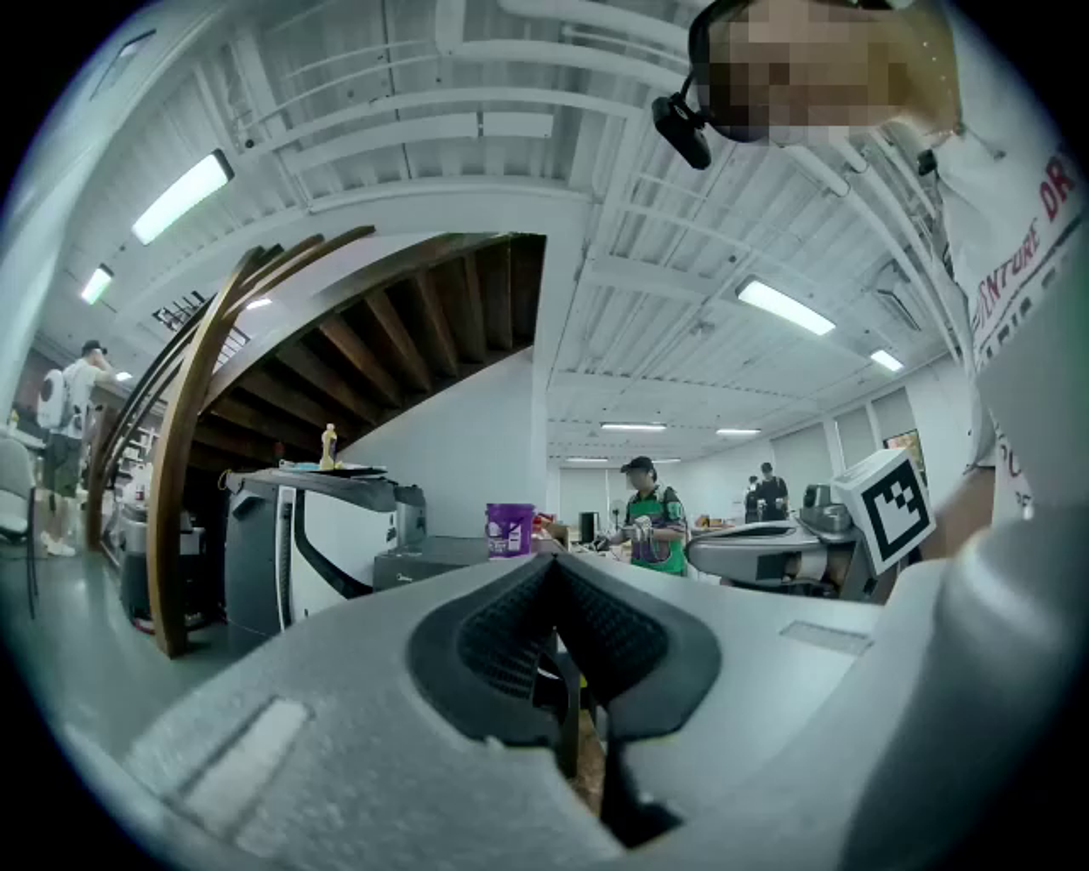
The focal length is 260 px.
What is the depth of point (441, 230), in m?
1.130
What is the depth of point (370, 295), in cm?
102.4
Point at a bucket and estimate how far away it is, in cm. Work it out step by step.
Pixel: (507, 528)
Edge pixels: (485, 531), (531, 531)
Size in the image = 531 − 485 = 46 px
Physical size ≈ 14.6 cm
Distance from the camera = focal length × physical size ÷ size in the image = 260 × 14.6 ÷ 46 = 82.5 cm
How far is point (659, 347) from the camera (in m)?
2.535
